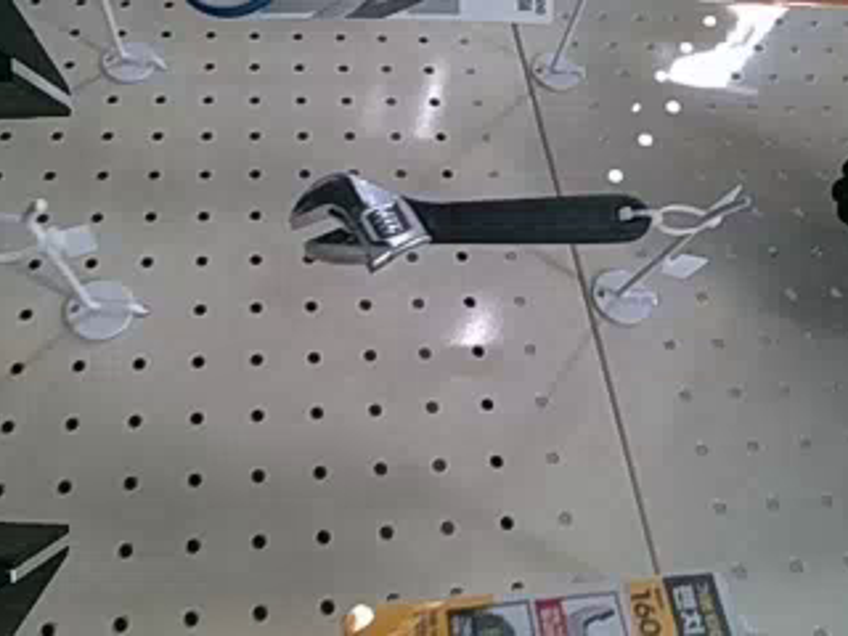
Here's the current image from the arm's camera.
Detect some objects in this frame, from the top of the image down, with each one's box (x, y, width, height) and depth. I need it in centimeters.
1. white pegboard hook: [533, 0, 55, 93], 39.2 cm
2. white pegboard hook: [101, 0, 66, 85], 36.1 cm
3. white pegboard hook: [591, 186, 162, 140], 32.4 cm
4. black object: [405, 193, 244, 51], 23.3 cm

